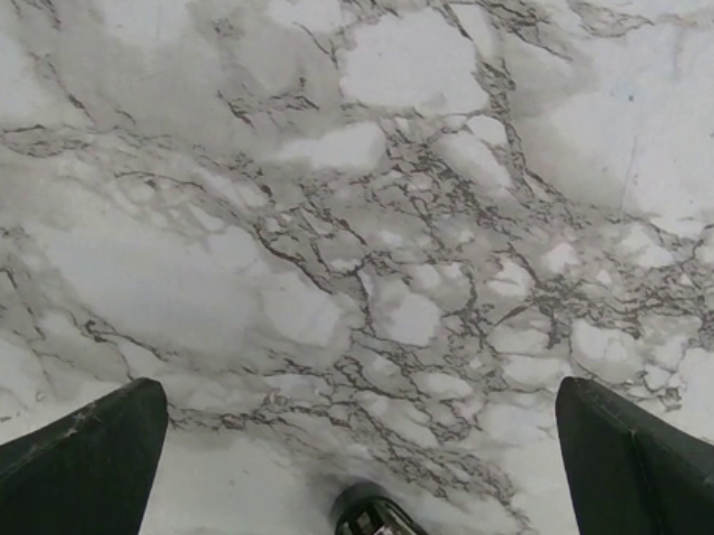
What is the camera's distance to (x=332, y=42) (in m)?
0.256

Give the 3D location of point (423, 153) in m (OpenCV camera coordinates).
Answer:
(0.026, -0.044, 0.266)

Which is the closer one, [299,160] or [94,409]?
[94,409]

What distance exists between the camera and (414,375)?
0.272 meters

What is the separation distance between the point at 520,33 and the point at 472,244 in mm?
86

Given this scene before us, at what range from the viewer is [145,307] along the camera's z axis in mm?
250

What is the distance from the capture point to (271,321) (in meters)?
0.259

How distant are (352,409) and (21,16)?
18.2 cm

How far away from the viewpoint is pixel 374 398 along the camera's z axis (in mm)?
270

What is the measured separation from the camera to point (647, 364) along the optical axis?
29.4cm

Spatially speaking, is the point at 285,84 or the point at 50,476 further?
the point at 285,84

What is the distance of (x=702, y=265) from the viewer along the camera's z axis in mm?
295

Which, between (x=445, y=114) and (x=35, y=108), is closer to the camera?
(x=35, y=108)

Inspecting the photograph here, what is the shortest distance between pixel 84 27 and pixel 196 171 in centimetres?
6.0

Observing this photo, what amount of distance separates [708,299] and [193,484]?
0.779 feet

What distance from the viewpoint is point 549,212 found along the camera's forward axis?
0.913 ft

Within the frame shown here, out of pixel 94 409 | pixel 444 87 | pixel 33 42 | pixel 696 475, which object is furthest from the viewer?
pixel 444 87

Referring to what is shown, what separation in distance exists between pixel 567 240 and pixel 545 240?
1.0 cm

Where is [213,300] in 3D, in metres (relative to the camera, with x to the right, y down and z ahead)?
(-0.053, 0.013, 0.255)

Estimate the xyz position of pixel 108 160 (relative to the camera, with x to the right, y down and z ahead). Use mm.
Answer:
(-87, -37, 243)

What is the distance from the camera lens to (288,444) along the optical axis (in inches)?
10.41

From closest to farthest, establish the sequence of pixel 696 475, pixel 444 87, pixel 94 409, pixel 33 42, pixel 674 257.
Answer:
1. pixel 696 475
2. pixel 94 409
3. pixel 33 42
4. pixel 444 87
5. pixel 674 257

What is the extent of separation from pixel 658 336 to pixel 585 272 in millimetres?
48
